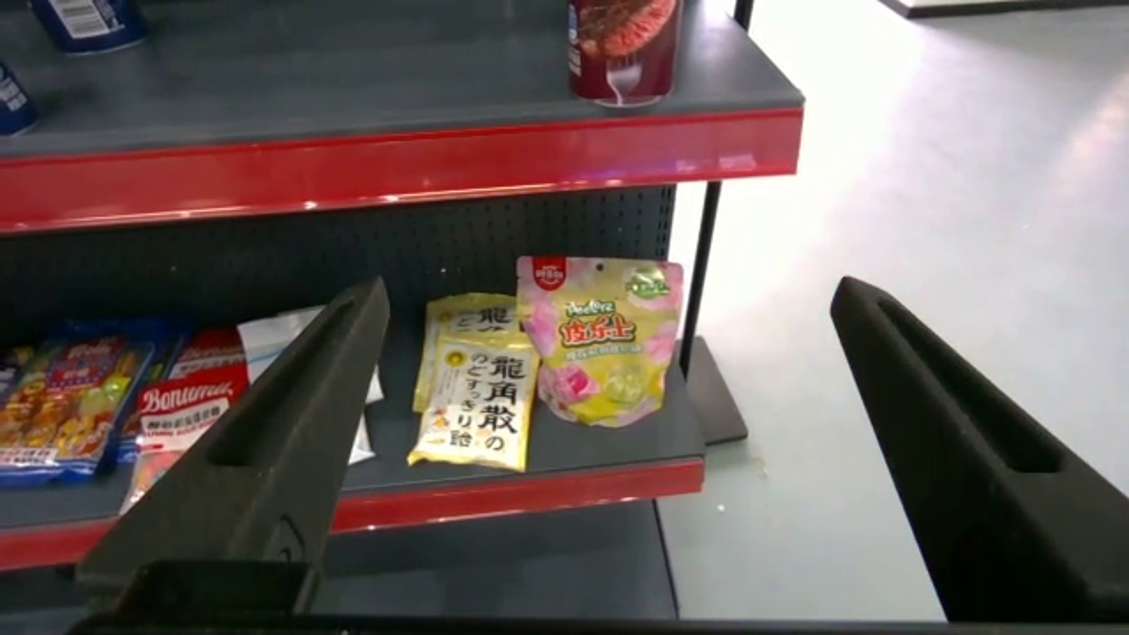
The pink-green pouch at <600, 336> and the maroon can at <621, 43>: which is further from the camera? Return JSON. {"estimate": "pink-green pouch"}
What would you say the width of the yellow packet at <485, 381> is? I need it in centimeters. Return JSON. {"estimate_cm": 11.8}
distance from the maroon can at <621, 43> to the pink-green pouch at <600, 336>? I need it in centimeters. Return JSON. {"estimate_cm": 35.0}
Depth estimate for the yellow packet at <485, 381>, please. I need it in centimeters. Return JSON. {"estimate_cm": 71.1}
